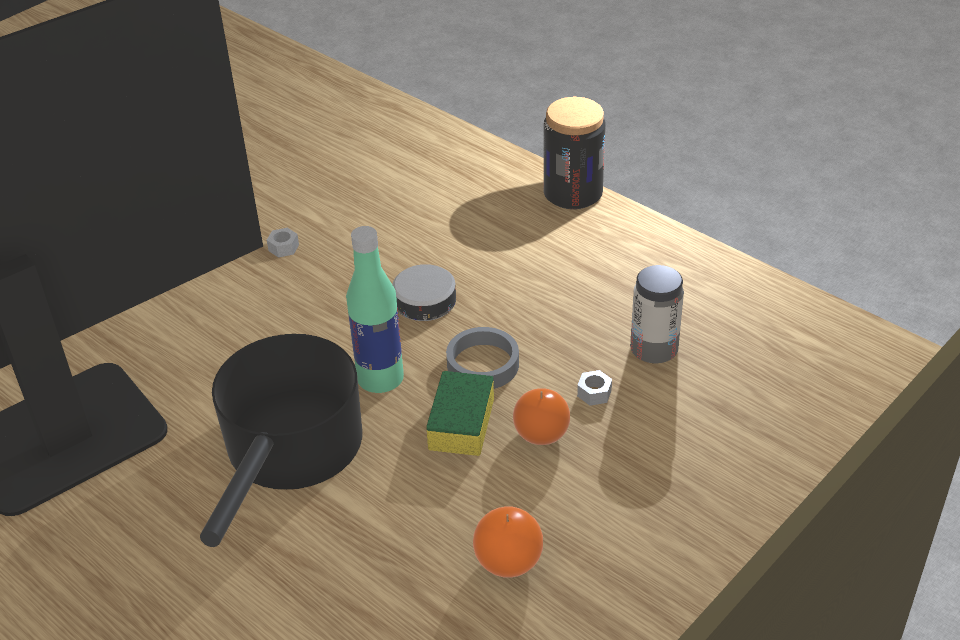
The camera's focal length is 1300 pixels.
### How far does the camera sit from the can at pixel column 425, row 292? Roughly is fine.
About 1.7 meters from the camera.

### Which one is more distant from the lens: the bottle at pixel column 373, row 317 or the surface at column 661, row 205?
The surface at column 661, row 205 is deeper.

### How far is the bottle at pixel column 373, row 317 located from the can at pixel column 425, row 292? Roughly is fine.
0.2 meters or so.

### What's the distance to the surface at column 80, row 250 from the camera position? Roughly is fine.
Approximately 1.5 meters.

